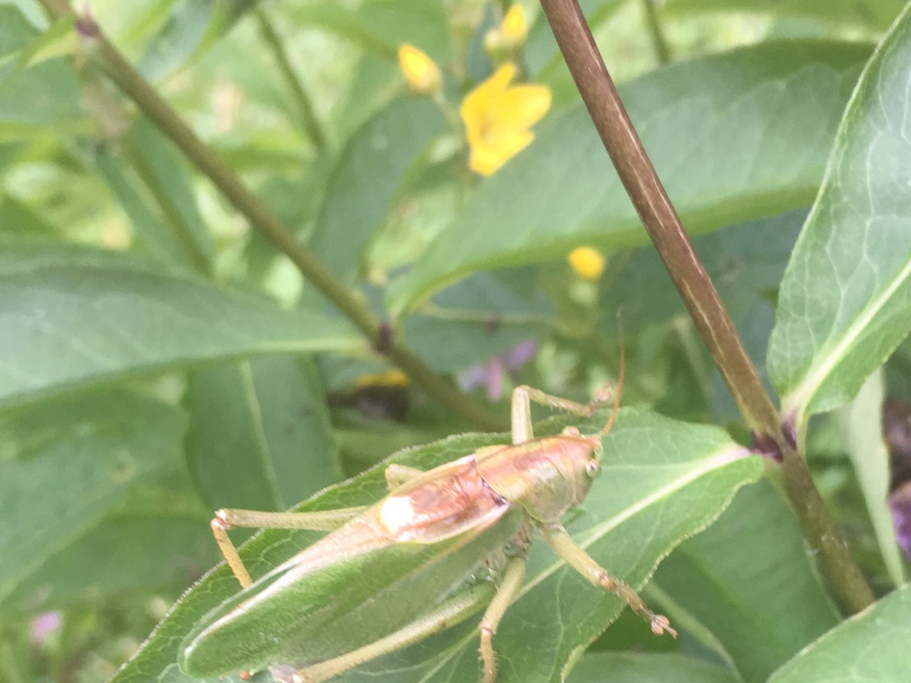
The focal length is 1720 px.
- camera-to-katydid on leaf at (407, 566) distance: 19 centimetres
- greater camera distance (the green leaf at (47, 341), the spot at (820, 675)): the green leaf at (47, 341)
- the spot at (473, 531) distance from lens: 19 centimetres
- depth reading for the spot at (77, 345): 21 centimetres
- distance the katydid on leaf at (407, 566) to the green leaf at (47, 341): 6 centimetres
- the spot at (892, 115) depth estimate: 16 centimetres
